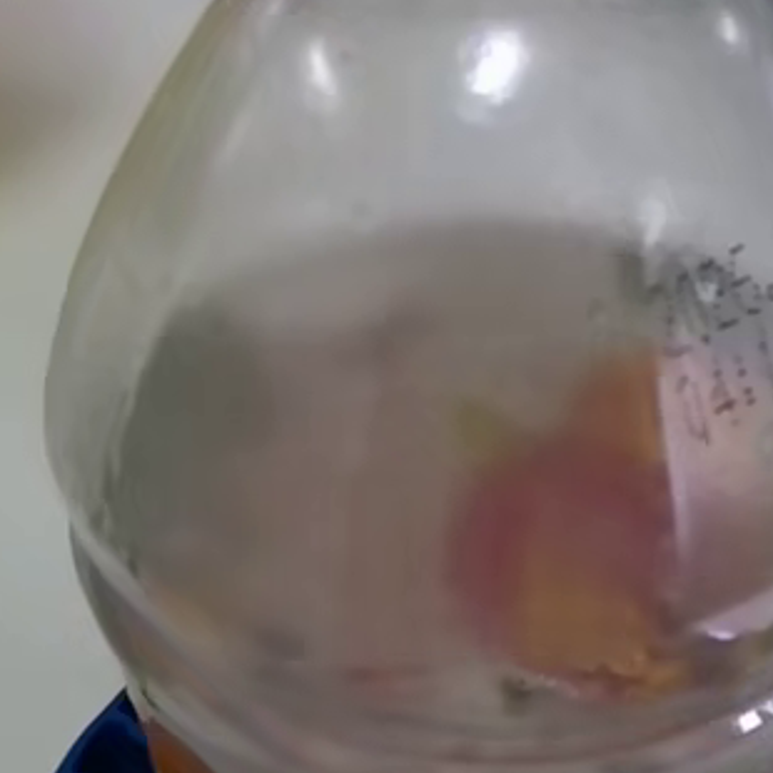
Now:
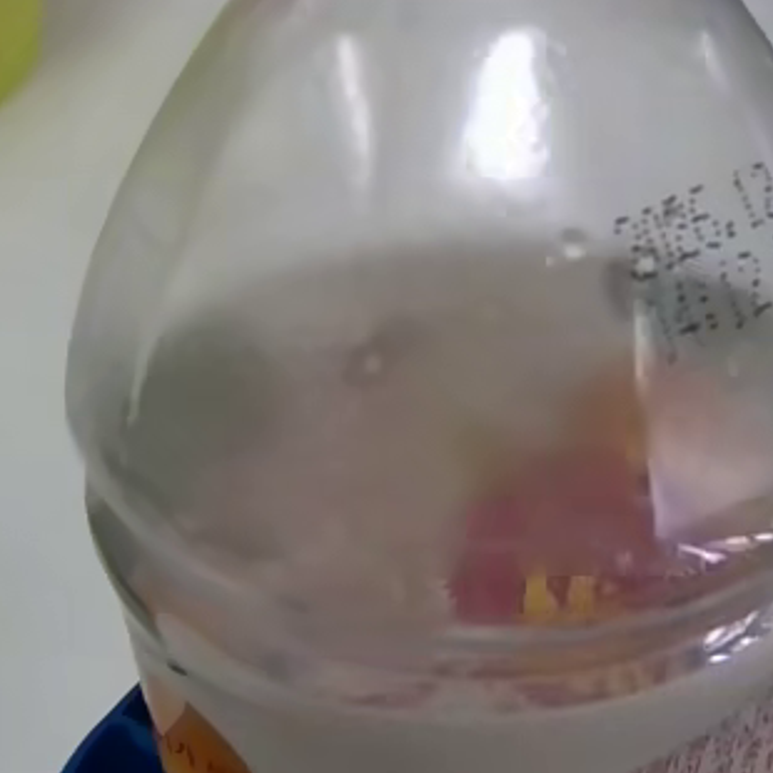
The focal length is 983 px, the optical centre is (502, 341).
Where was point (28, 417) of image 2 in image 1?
out of view
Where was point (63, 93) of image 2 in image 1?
out of view
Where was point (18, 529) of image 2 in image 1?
out of view
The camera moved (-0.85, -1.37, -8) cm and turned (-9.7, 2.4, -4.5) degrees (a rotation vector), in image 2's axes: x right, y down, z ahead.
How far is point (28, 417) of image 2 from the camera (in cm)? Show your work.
Match in image 1: out of view, so can't triangulate
Estimated depth ≈ 29.9 cm
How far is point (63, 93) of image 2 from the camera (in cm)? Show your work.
Match in image 1: out of view, so can't triangulate
Estimated depth ≈ 39.4 cm
